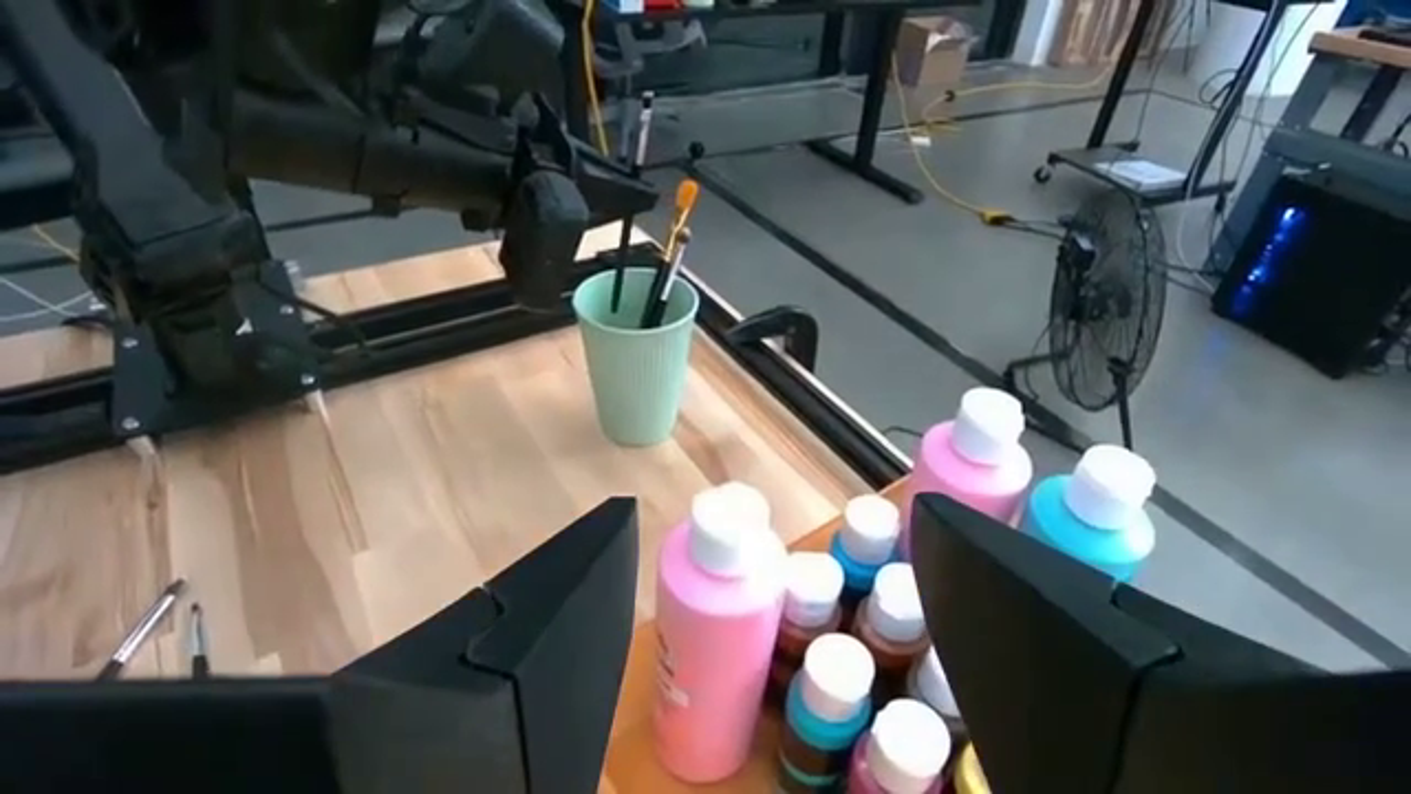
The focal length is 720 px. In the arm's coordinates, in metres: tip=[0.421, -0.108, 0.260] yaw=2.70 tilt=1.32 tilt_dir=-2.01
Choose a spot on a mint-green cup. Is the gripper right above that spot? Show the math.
Mint-green cup: at (636, 356)
Going straight down, the gripper lands: below the image
Error right in the image ~ -0.064 m
Error up in the image ~ 0.309 m
Image right, in the arm's axes = (cos(yaw), sin(yaw)) = (cos(2.70), sin(2.70)) = (-0.904, 0.427)
Image up, in the arm's axes = (-sin(yaw), cos(yaw)) = (-0.427, -0.904)
Move = error right * image right + error up * image up = -0.064 * (-0.904, 0.427) + 0.309 * (-0.427, -0.904) = (-0.074, -0.307) m
New position = tip + move = (0.421, -0.108) + (-0.074, -0.307) = (0.347, -0.415) m
Distance to move = sqrt((-0.074)**2 + (-0.307)**2) = 0.316 m
Lined up (within 0.02 m)? 0.316 >= 0.02, so no
